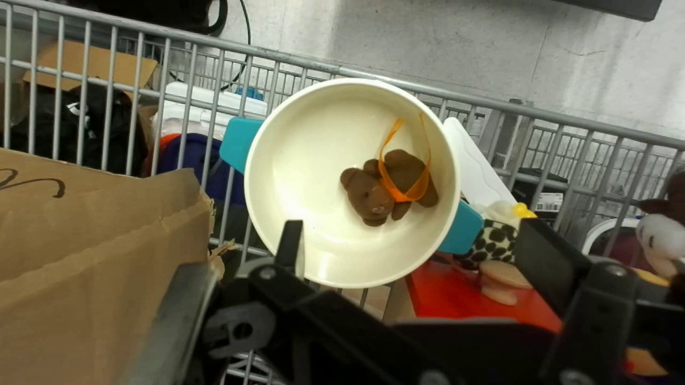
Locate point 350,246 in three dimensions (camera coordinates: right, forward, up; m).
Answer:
(0.006, 0.272, -0.037)

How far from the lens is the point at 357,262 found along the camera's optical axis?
10.13 inches

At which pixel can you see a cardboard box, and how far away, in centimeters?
(96,256), 20.1 centimeters

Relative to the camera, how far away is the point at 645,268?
26.7cm

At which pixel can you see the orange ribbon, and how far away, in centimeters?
(416, 191), 25.6 centimeters

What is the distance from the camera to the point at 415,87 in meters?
0.270

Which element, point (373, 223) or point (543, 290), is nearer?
point (543, 290)

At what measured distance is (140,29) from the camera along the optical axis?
278mm

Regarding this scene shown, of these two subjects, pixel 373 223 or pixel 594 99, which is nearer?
pixel 373 223

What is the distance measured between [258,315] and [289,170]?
0.182 meters

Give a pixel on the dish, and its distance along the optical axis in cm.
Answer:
(310, 128), 26.1 cm

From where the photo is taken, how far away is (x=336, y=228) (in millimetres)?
279

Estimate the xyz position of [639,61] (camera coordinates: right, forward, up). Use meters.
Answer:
(0.687, 0.908, 0.303)

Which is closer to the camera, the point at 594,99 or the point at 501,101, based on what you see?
the point at 501,101

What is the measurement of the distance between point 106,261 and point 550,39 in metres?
1.016

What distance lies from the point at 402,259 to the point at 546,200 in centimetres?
61.8

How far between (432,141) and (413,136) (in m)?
0.014

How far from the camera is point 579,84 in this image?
0.931 m

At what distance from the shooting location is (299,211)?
0.277m

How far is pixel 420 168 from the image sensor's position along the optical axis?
0.251 m
